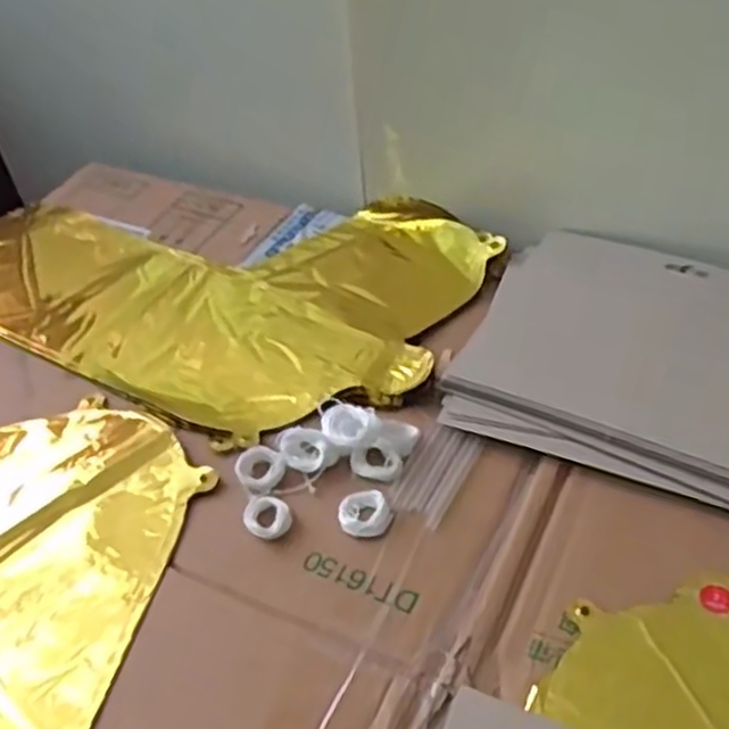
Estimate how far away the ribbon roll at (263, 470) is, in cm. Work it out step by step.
Endpoints: (234, 470), (286, 470)
Physical size ≈ 2.9 cm
Apparent size = 286 − 234 = 52 px
Focal length ≈ 820 px
Depth = focal length × physical size ÷ apparent size = 820 × 2.9 ÷ 52 = 45.7 cm
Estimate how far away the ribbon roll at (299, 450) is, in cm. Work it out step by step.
Endpoints: (275, 448), (329, 448)
Physical size ≈ 3.1 cm
Apparent size = 329 − 275 = 54 px
Depth = focal length × physical size ÷ apparent size = 820 × 3.1 ÷ 54 = 47.1 cm
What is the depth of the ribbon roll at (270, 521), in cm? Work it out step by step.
Endpoints: (242, 518), (292, 518)
Physical size ≈ 2.7 cm
Apparent size = 292 − 242 = 50 px
Depth = focal length × physical size ÷ apparent size = 820 × 2.7 ÷ 50 = 44.3 cm
